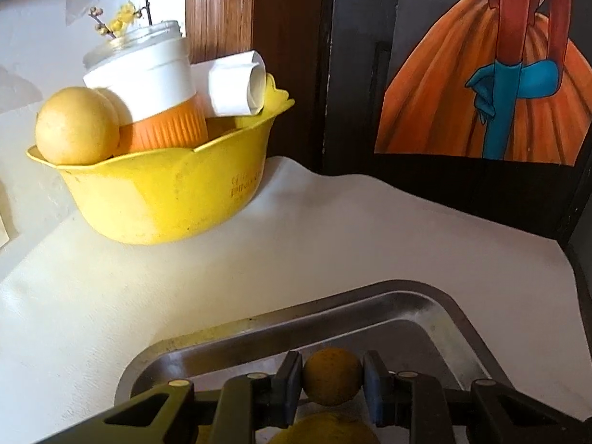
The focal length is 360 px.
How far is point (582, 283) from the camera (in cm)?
104.0
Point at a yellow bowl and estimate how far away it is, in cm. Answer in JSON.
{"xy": [170, 203], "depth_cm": 21.6}
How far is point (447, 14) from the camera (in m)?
0.454
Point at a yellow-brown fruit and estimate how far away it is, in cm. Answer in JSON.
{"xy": [324, 435], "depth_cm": 12.3}
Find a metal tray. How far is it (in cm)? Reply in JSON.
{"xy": [453, 325], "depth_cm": 19.8}
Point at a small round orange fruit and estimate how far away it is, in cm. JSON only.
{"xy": [332, 376], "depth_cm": 13.7}
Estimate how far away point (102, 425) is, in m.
0.063
